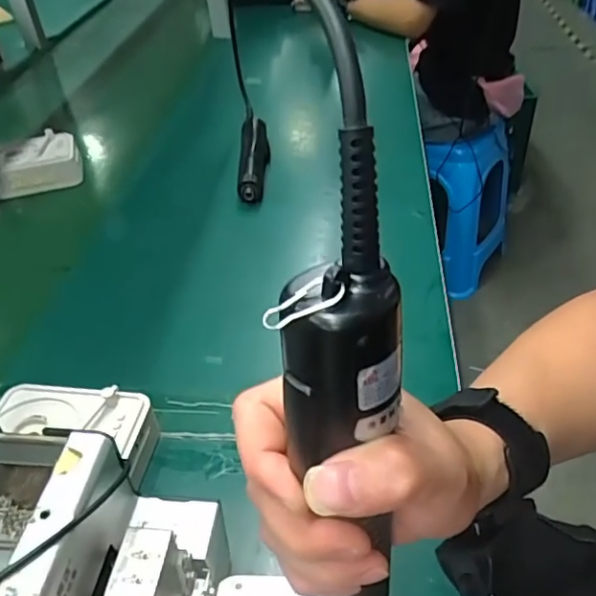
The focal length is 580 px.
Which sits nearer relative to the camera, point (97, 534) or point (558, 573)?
point (97, 534)

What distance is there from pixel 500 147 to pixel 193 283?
46.37 inches

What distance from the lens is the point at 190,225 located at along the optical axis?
789 mm

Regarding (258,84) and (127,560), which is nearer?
(127,560)

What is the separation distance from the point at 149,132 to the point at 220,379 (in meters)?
0.432

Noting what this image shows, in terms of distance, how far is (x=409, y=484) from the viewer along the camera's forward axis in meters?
0.177

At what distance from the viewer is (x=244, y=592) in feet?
1.172

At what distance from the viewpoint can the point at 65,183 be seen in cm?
89.2

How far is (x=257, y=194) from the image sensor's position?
80.0 cm

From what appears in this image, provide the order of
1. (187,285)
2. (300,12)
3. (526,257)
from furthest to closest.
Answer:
1. (526,257)
2. (300,12)
3. (187,285)

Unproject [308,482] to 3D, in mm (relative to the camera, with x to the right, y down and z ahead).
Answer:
(3, 59, 181)

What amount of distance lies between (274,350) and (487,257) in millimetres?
1159

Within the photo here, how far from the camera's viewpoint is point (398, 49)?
1.317 m

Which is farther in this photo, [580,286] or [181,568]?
[580,286]

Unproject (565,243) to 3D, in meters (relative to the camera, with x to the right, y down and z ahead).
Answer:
(0.963, -0.194, 2.041)

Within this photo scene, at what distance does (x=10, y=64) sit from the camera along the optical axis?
1.379 metres

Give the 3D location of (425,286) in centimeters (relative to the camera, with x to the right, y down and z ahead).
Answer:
(14.9, -1.2, 66.7)

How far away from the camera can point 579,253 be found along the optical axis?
2043 millimetres

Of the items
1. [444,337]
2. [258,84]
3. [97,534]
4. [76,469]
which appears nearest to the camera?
[76,469]

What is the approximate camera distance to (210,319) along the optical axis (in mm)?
770

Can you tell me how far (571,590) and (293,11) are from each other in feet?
4.728

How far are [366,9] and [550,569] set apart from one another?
1.261 metres
